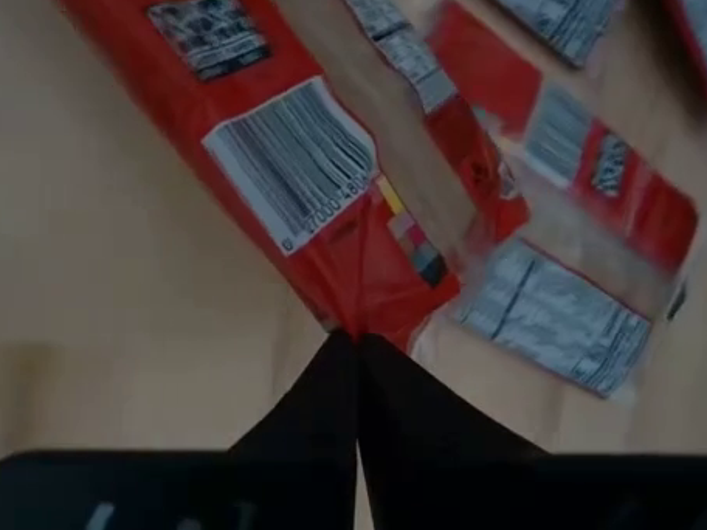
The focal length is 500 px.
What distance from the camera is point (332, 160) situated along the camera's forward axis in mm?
113

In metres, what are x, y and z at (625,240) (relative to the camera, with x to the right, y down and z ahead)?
(0.114, -0.010, 0.220)

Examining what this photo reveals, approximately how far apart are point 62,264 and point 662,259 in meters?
0.243

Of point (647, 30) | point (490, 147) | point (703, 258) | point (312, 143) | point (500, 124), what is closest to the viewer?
point (312, 143)

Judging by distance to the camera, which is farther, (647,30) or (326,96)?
(647,30)

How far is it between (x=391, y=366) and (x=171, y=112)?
0.066 metres

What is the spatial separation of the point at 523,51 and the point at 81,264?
180 millimetres

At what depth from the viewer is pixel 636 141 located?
239 mm

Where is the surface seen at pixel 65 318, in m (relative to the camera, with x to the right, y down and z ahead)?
(-0.082, 0.015, 0.137)

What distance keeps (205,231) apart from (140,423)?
6.3 centimetres

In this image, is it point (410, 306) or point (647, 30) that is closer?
point (410, 306)

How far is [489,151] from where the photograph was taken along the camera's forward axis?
157mm

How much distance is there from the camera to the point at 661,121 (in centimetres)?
24.5

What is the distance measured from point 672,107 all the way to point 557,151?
0.312 ft

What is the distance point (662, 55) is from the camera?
0.242 m

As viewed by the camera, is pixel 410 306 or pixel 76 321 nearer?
pixel 410 306

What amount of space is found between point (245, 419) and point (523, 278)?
0.367 feet

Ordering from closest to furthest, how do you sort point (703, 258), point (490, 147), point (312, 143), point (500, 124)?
point (312, 143)
point (490, 147)
point (500, 124)
point (703, 258)

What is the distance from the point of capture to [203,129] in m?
0.099

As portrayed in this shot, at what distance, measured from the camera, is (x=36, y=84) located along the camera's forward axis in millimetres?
130

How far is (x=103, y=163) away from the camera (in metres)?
0.138

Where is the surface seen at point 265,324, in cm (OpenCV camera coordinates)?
(-2.9, 2.0, 16.5)

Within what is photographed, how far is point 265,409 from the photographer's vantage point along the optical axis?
167 mm
